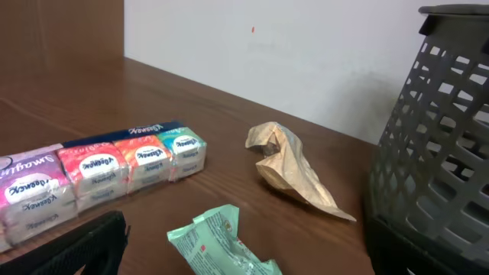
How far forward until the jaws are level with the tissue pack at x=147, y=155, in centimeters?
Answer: 18.4 cm ahead.
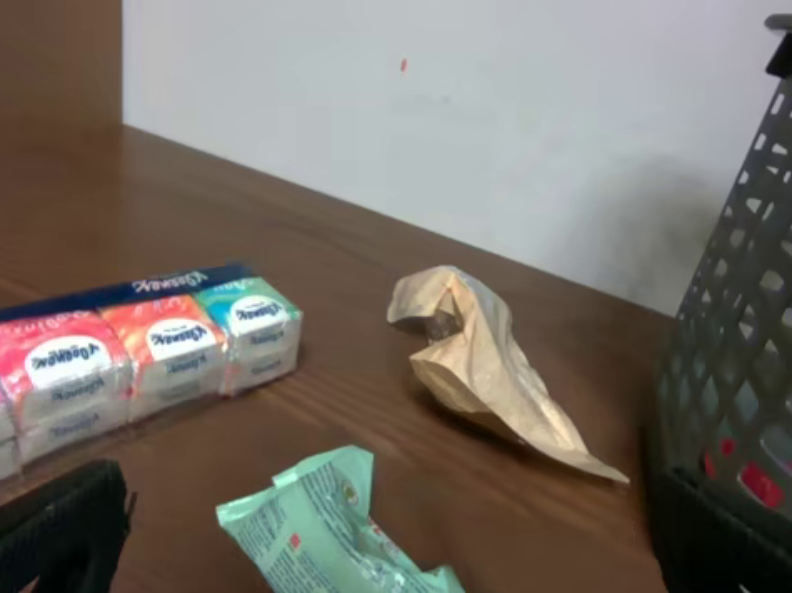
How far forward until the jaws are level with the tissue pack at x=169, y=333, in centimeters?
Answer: 18.6 cm ahead.
